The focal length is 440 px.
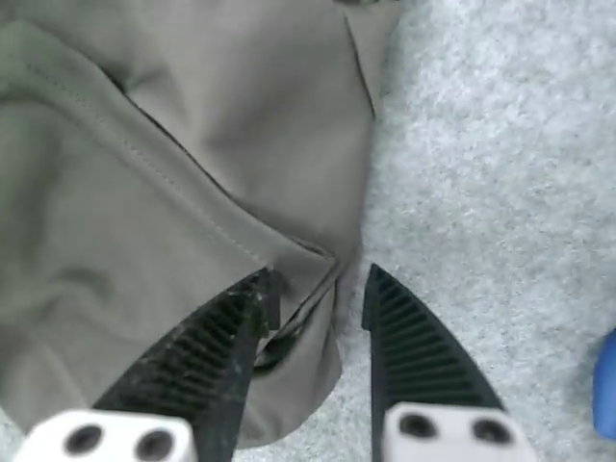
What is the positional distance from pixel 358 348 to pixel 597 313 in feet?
0.29

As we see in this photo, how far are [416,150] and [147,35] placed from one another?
0.280 feet

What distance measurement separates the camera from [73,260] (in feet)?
0.51

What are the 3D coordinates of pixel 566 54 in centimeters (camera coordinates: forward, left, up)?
(12.3, -7.4, 4.9)

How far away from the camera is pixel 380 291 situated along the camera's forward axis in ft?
0.40

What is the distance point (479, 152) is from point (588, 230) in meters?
0.05

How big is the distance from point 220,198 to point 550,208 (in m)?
0.11

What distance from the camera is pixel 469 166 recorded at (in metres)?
0.14

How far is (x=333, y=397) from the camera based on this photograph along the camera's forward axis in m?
0.18

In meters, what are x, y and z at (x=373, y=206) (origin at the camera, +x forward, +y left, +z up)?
(0.144, -0.023, 0.007)

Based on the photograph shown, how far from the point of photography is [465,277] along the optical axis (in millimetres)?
154

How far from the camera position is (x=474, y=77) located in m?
0.13

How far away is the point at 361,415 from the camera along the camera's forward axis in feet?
0.61

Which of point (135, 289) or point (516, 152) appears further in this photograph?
point (135, 289)

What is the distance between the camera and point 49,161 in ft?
0.46

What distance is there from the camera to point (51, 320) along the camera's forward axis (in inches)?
6.41

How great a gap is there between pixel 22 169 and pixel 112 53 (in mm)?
49

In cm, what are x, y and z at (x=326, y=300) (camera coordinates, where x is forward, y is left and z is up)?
(15.2, -0.8, -2.5)

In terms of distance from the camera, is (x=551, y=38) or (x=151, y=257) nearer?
(x=551, y=38)

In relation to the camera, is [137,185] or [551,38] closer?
[551,38]
